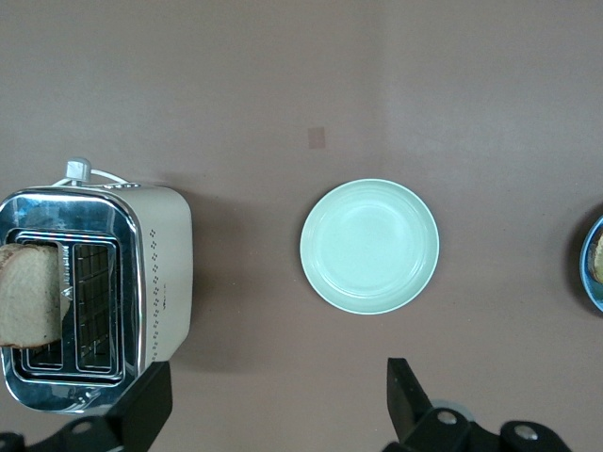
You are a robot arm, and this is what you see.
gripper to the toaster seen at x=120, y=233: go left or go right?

left

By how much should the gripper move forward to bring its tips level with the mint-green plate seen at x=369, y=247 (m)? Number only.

0.376

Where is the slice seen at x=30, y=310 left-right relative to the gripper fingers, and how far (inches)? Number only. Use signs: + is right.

-10.3

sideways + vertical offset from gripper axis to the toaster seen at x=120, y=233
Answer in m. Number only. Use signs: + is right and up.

[-0.174, +0.042]

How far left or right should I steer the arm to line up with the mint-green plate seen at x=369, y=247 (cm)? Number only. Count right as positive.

+10.6

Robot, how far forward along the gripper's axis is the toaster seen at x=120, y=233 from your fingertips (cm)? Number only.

20.3

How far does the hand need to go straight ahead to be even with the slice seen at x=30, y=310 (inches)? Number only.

7.6

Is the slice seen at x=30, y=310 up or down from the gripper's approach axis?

down

